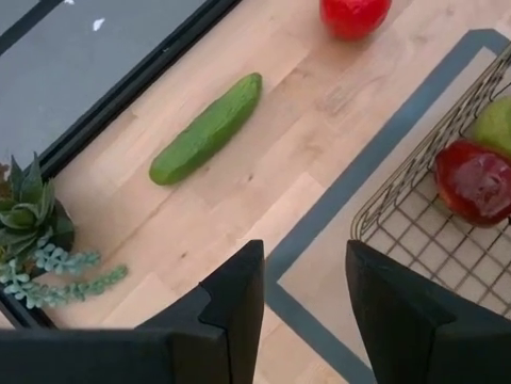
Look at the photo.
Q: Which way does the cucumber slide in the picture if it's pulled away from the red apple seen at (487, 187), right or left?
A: left
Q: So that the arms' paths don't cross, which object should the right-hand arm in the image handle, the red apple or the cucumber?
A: the red apple
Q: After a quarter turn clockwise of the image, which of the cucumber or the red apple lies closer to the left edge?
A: the red apple
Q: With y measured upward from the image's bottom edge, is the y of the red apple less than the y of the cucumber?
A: yes
